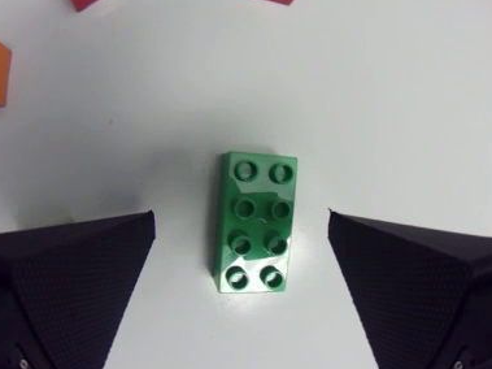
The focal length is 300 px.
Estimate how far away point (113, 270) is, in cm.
8.0
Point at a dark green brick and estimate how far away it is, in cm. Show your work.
Position in the image: (255, 222)
Opposite edges: (217, 221), (291, 227)
Apparent size = sqrt((291 - 217)**2 + (227 - 221)**2) = 74 px
True size ~ 3.2 cm
Depth = focal length * true size / apparent size = 300 * 3.2 / 74 = 13.0 cm
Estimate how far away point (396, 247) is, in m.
0.07
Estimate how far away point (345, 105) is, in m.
0.16
